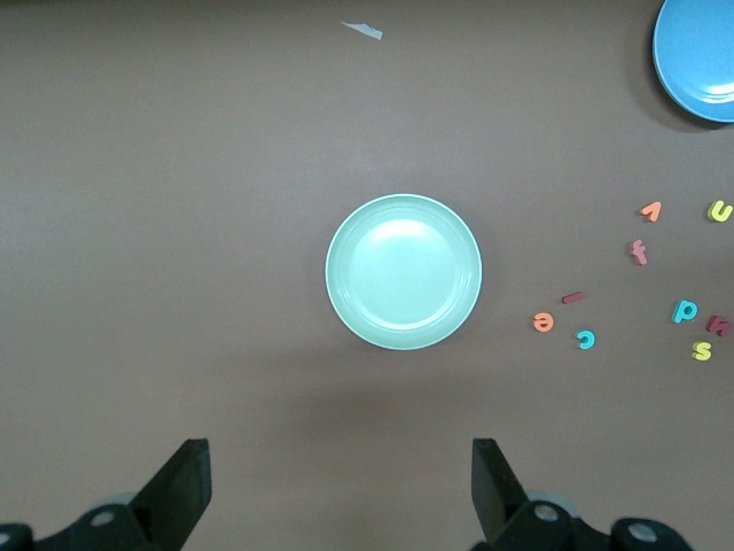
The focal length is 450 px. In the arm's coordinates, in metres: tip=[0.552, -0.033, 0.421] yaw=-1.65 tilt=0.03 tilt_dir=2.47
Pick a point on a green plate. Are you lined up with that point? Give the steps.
Green plate: pixel (404, 261)
Going straight down, the gripper lands at: (368, 291)
Error right in the image ≈ 0.047 m
Error up in the image ≈ 0.039 m
Image right, in the arm's axes = (cos(yaw), sin(yaw)) = (cos(-1.65), sin(-1.65)) = (-0.079, -0.997)
Image up, in the arm's axes = (-sin(yaw), cos(yaw)) = (0.997, -0.079)
Move = error right * image right + error up * image up = 0.047 * (-0.079, -0.997) + 0.039 * (0.997, -0.079) = (0.035, -0.050) m
New position = tip + move = (0.552, -0.033) + (0.035, -0.050) = (0.587, -0.083) m
Distance to move = sqrt(0.035^2 + (-0.050)^2) = 0.061 m
Lined up (within 0.02 m)? 0.061 >= 0.02, so no
